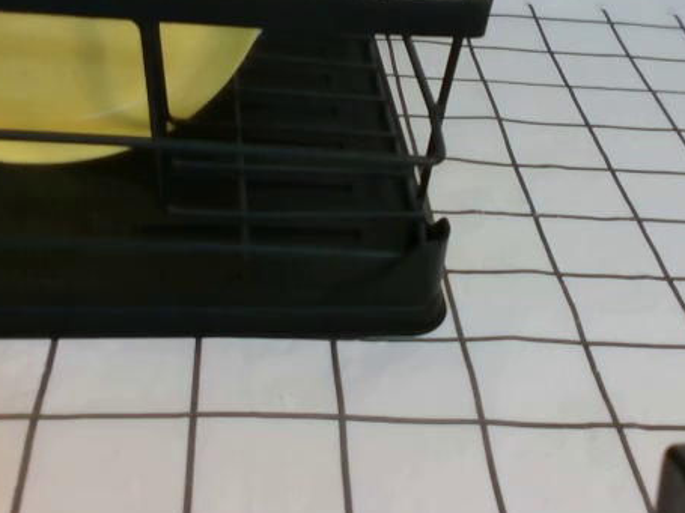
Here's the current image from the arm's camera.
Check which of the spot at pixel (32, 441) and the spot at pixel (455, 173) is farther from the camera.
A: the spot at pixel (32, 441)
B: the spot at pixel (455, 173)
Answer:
B: the spot at pixel (455, 173)
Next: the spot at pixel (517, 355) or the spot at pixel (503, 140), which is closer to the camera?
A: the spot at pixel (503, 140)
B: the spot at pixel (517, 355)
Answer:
B: the spot at pixel (517, 355)
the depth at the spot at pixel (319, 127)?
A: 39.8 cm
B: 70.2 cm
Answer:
A: 39.8 cm
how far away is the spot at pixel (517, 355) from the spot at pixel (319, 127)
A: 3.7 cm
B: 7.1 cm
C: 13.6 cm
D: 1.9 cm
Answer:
C: 13.6 cm
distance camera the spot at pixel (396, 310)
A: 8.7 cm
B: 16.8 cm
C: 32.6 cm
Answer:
C: 32.6 cm
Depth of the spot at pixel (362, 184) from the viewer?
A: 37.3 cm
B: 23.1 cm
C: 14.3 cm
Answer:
A: 37.3 cm
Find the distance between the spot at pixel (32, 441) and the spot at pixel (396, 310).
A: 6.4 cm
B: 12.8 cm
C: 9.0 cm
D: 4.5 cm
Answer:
B: 12.8 cm
